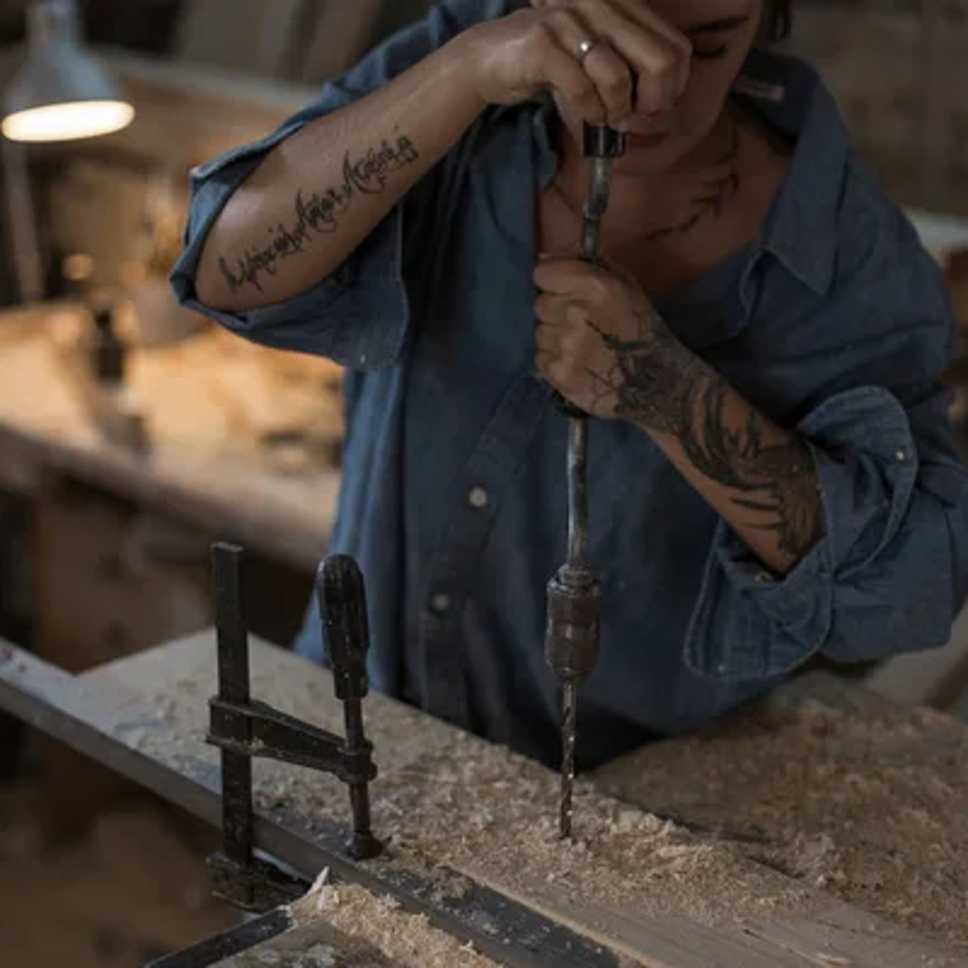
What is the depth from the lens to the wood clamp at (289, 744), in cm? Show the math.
Opposite edges: (238, 548), (252, 911)
Physical size across the line of sight ~ 30.1 cm
Apparent size = sqrt((252 - 238)**2 + (911 - 548)**2) = 363 px
Focal length ~ 1740 px
Depth = focal length * physical size / apparent size = 1740 * 30.1 / 363 = 144.3 cm
